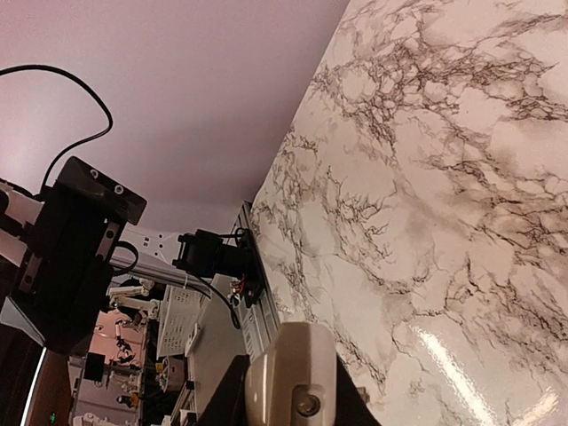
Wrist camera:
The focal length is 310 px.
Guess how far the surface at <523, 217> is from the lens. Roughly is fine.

It's 17 cm away.

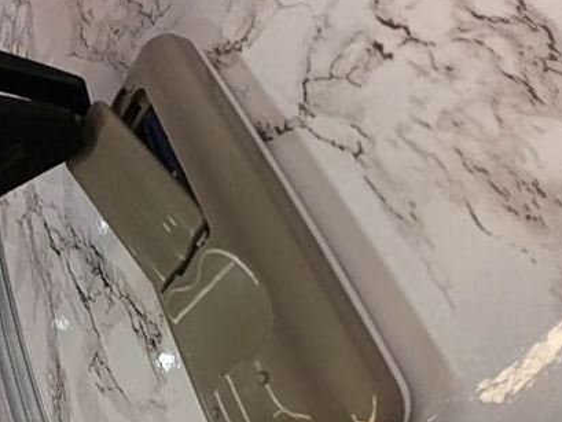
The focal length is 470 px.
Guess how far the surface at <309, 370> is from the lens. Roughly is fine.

It's 9 cm away.

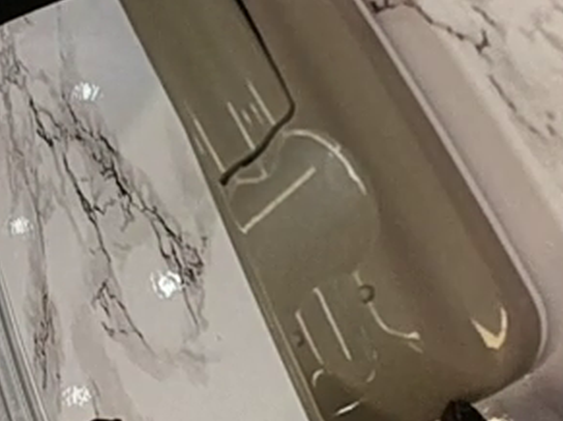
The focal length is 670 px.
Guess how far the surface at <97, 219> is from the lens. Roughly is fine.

It's 21 cm away.

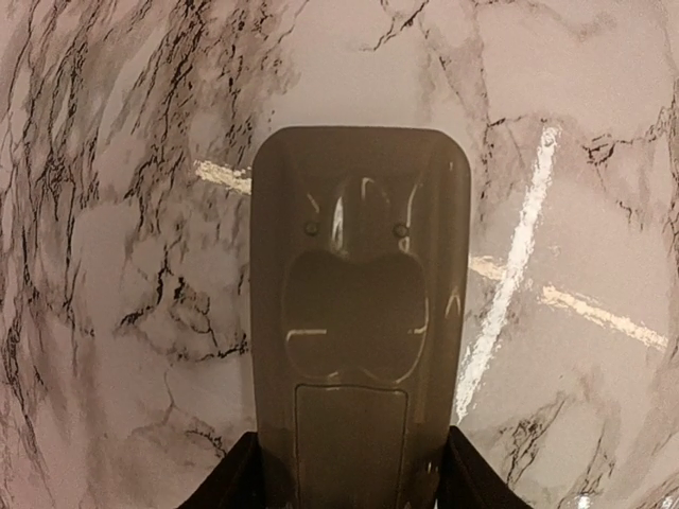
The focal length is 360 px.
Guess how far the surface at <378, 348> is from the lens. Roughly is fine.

It's 7 cm away.

